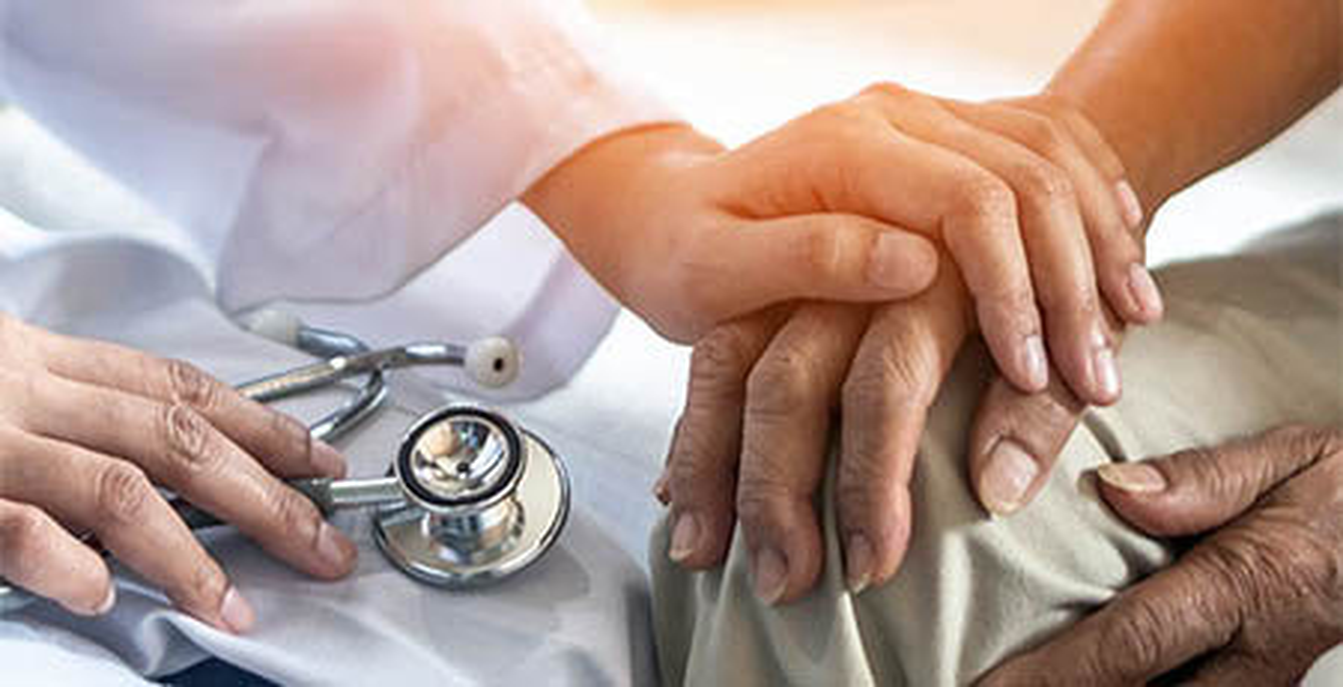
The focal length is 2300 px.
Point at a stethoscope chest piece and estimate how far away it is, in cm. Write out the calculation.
Position in the image: (473, 500)
Edges: (383, 551), (553, 452)
Apparent span = √((553 − 383)² + (551 − 452)²) = 197 px
True span ≈ 4.5 cm
Depth = focal length × true span / apparent span = 2300 × 4.5 / 197 = 52.5 cm
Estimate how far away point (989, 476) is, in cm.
49.1
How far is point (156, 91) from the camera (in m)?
0.664
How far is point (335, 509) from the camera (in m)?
0.541
